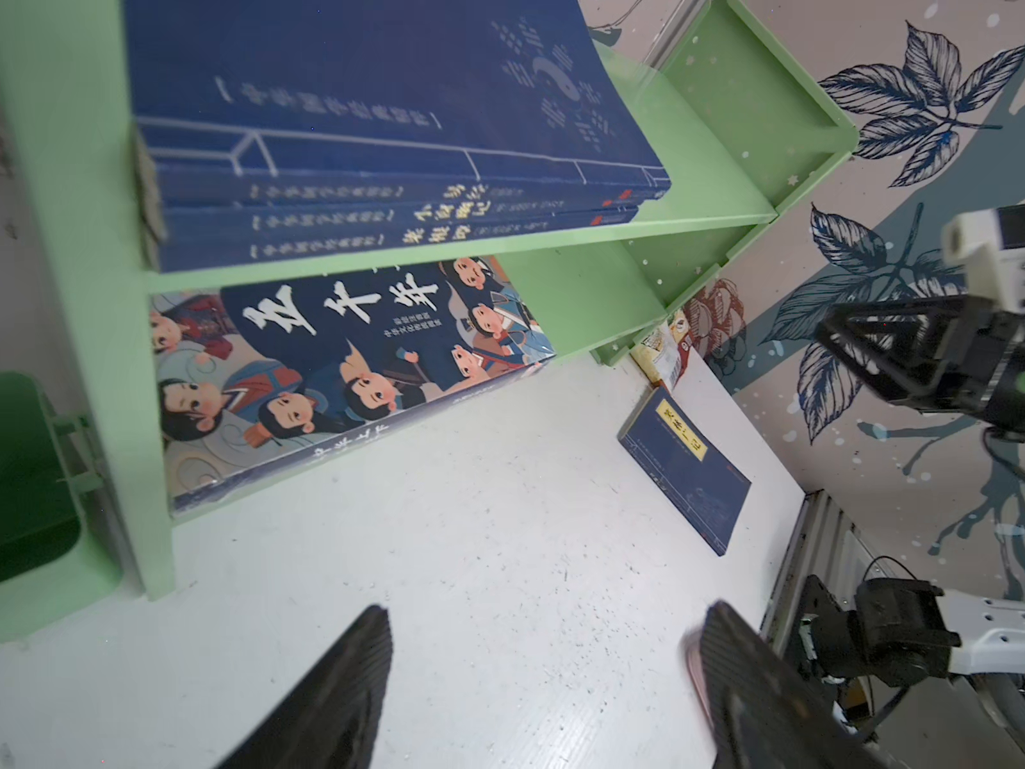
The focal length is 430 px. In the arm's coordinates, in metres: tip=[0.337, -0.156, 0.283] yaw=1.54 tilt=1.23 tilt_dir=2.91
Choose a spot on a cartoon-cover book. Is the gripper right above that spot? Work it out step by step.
Cartoon-cover book: at (293, 366)
Spot straight below the gripper: (323, 722)
Gap right in the image: about -0.078 m
Gap up in the image: about 0.123 m
Image right, in the arm's axes = (cos(yaw), sin(yaw)) = (cos(1.54), sin(1.54)) = (0.031, 1.000)
Image up, in the arm's axes = (-sin(yaw), cos(yaw)) = (-1.000, 0.031)
Move = gap right * image right + gap up * image up = -0.078 * (0.031, 1.000) + 0.123 * (-1.000, 0.031) = (-0.125, -0.074) m
New position = tip + move = (0.337, -0.156) + (-0.125, -0.074) = (0.212, -0.230) m
Length of the move = sqrt((-0.125)^2 + (-0.074)^2) = 0.145 m
Lined up (within 0.02 m)? 0.145 >= 0.02, so no
